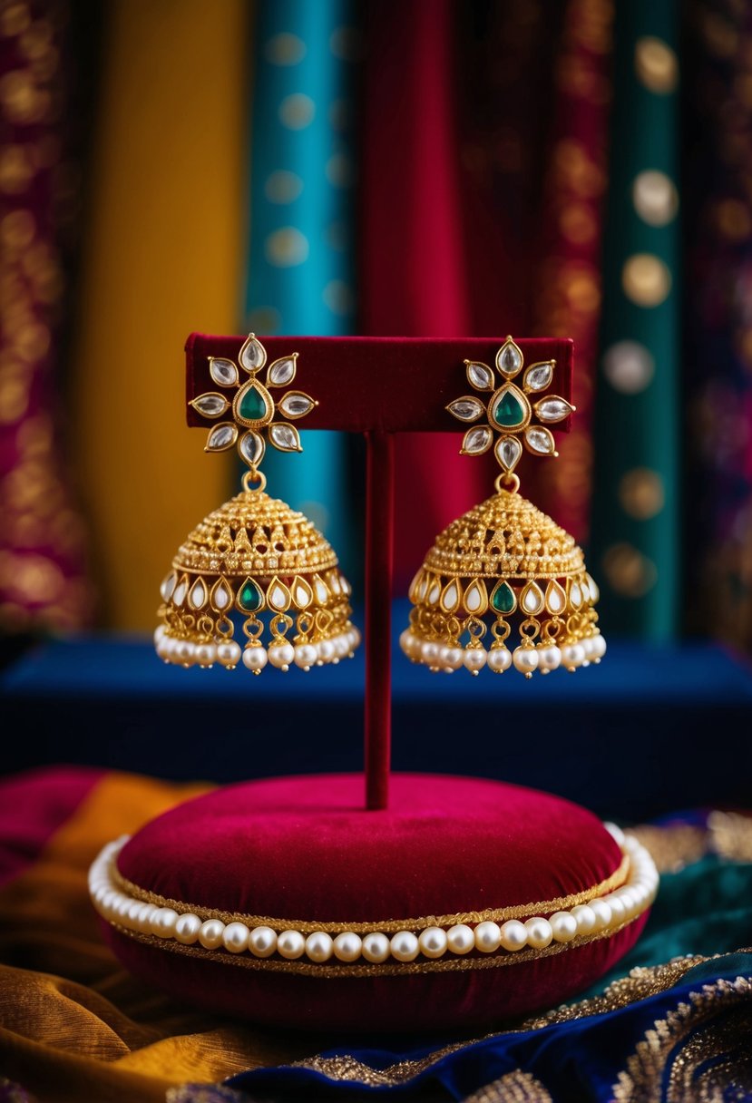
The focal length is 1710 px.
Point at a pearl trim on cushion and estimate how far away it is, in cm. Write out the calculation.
Pixel: (376, 939)
Endpoints: (107, 921), (649, 903)
Size in the image = sqrt((649 - 107)**2 + (921 - 903)**2) = 542 px
Real size ~ 10.2 cm
Depth = focal length * real size / size in the image = 1710 * 10.2 / 542 = 32.2 cm
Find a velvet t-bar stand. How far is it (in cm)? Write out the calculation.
Pixel: (420, 842)
Endpoints: (371, 340), (376, 1029)
Size in the image = sqrt((376 - 371)**2 + (1029 - 340)**2) = 689 px
Real size ~ 13.4 cm
Depth = focal length * real size / size in the image = 1710 * 13.4 / 689 = 33.3 cm
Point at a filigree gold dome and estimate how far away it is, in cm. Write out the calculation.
Pixel: (255, 591)
Endpoints: (162, 589), (347, 593)
Size in the image = sqrt((347 - 162)**2 + (593 - 589)**2) = 185 px
Real size ~ 3.6 cm
Depth = focal length * real size / size in the image = 1710 * 3.6 / 185 = 33.3 cm
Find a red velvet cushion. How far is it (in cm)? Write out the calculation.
Pixel: (372, 884)
Endpoints: (107, 929), (640, 915)
Size in the image = sqrt((640 - 107)**2 + (929 - 915)**2) = 533 px
Real size ~ 10.3 cm
Depth = focal length * real size / size in the image = 1710 * 10.3 / 533 = 33.0 cm
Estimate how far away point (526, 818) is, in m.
0.348
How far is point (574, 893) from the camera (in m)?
0.331
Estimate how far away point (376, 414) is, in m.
0.340
